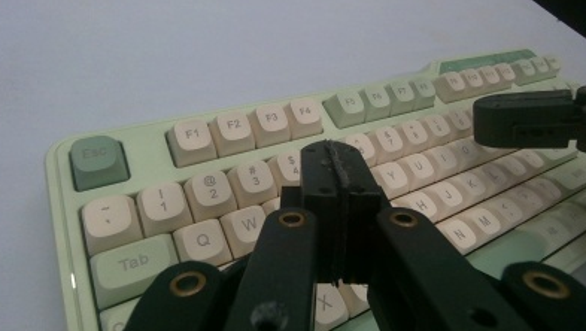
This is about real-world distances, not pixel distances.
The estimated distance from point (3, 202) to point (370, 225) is 6.3 inches.
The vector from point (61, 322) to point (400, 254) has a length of 5.1 inches.
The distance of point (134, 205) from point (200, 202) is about 1.0 inches.
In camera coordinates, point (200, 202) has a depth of 4.9 inches.
